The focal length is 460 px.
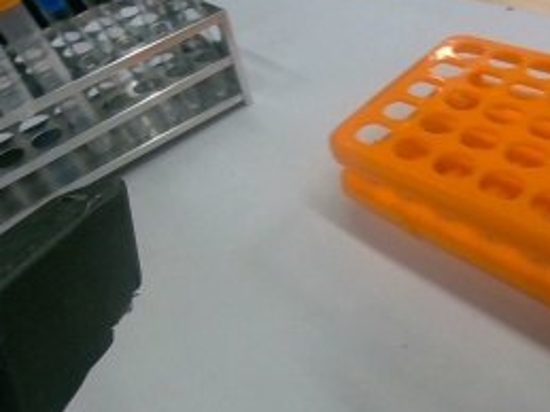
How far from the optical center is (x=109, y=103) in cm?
31.2

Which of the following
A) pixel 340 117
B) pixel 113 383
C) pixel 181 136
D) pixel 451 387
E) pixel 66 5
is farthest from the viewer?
pixel 181 136

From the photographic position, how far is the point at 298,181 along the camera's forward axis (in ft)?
0.925

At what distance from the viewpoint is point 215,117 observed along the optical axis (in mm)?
350

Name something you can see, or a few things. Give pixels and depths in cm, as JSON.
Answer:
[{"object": "counter", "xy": [306, 294], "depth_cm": 22.4}]

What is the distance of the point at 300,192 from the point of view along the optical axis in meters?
0.275

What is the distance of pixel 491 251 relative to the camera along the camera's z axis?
187 mm

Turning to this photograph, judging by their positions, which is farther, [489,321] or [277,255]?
[277,255]

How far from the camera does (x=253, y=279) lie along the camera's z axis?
0.784 feet

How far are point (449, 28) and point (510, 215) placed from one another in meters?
0.262

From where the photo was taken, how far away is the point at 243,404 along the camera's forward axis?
19.5cm

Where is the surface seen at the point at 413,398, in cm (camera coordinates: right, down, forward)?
(5.5, 7.6, 17.9)

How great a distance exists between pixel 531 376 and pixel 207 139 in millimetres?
247

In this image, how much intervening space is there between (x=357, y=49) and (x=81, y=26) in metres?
0.206

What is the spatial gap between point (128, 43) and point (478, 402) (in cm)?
27.5

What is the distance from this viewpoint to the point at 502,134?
0.200 m

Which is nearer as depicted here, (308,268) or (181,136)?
(308,268)

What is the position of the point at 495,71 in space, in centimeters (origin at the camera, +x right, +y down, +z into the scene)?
(11.9, -7.3, 23.5)
